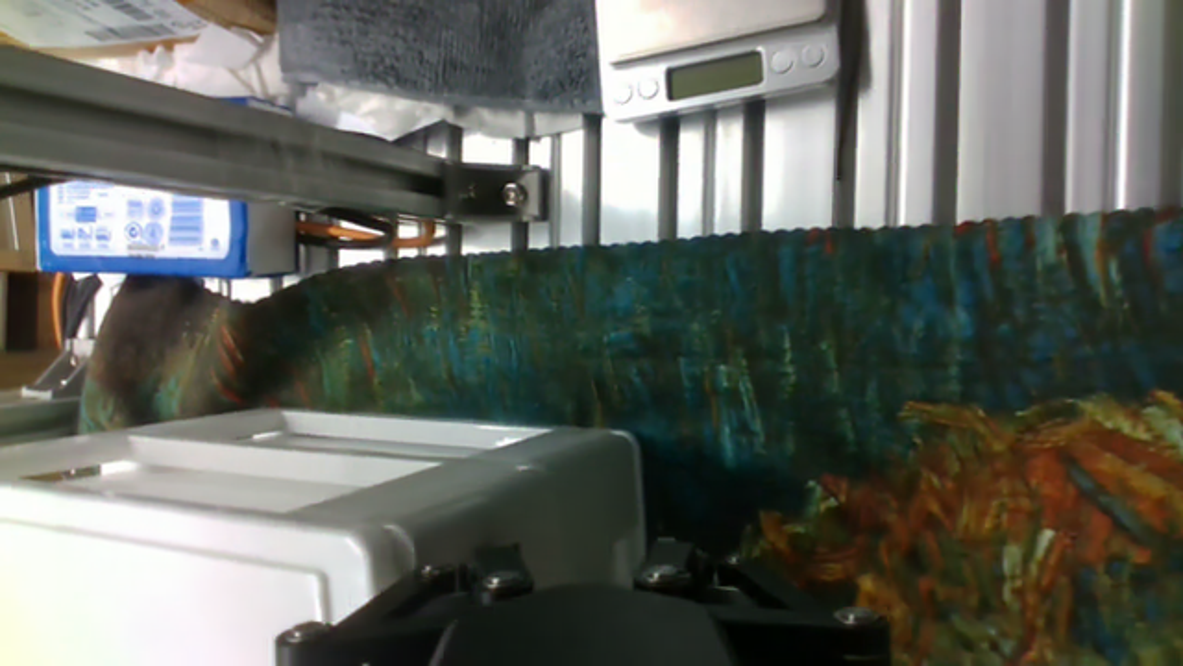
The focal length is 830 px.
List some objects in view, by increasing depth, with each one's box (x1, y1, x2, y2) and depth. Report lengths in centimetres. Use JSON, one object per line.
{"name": "white plastic drawer unit", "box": [0, 411, 645, 666], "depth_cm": 24.5}
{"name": "colorful painted mat", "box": [83, 211, 1183, 664], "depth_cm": 34.3}
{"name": "digital kitchen scale", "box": [597, 0, 839, 120], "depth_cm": 37.2}
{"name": "gray towel", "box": [277, 0, 601, 113], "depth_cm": 41.1}
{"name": "blue and white package", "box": [37, 181, 298, 278], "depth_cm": 46.1}

